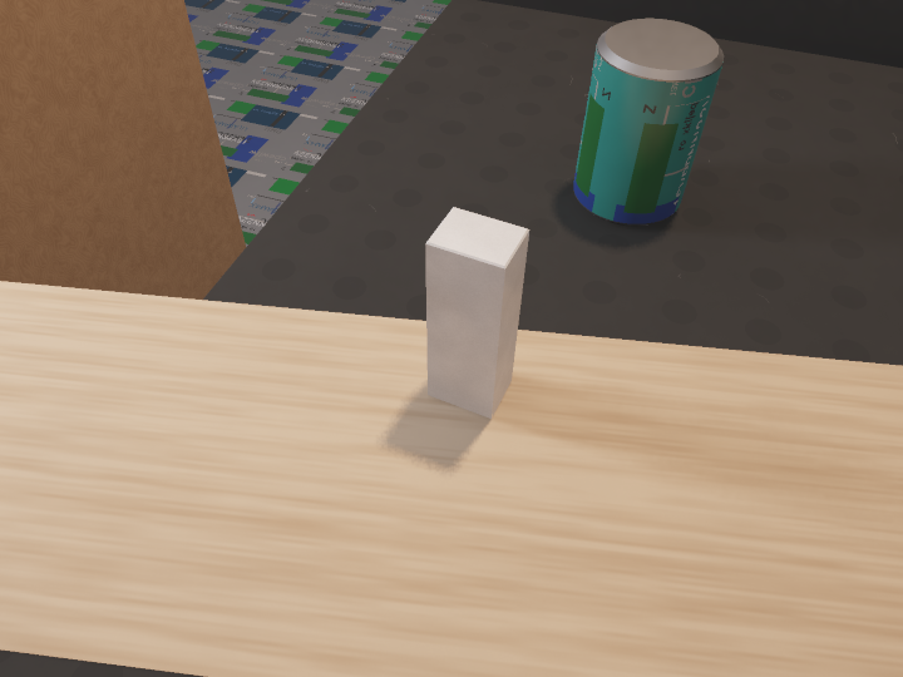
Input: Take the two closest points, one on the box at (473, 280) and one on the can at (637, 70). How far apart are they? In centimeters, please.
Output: 15.4cm
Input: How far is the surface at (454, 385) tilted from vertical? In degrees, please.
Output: 0°
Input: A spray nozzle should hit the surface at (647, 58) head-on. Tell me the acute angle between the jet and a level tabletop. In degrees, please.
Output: 90°
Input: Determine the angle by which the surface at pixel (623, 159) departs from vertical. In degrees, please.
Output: 0°
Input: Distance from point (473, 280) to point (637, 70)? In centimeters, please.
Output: 18.5cm
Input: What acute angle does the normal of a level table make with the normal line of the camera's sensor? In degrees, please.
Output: 43°
